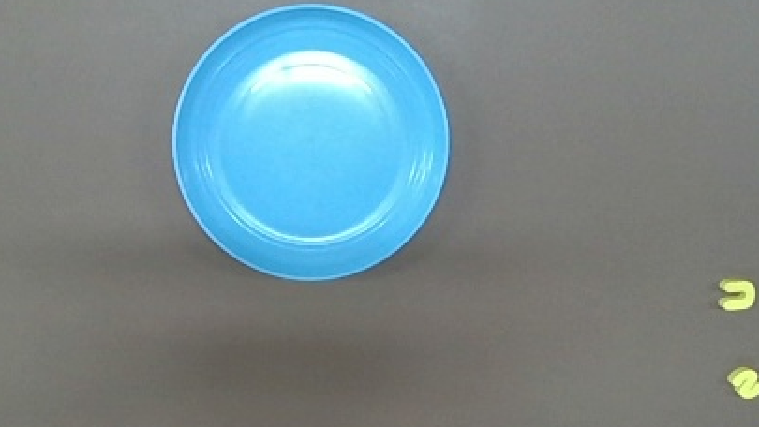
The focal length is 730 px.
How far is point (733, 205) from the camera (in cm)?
54.9
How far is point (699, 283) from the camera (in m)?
0.560
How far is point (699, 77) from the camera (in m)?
0.532
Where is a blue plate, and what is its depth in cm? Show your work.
Position in the image: (308, 141)
Endpoints: (173, 142), (450, 142)
Span in the image = 450 - 173 = 277 px
True span ≈ 19.7 cm
Distance = focal length × true span / span in the image = 730 × 19.7 / 277 = 51.9 cm
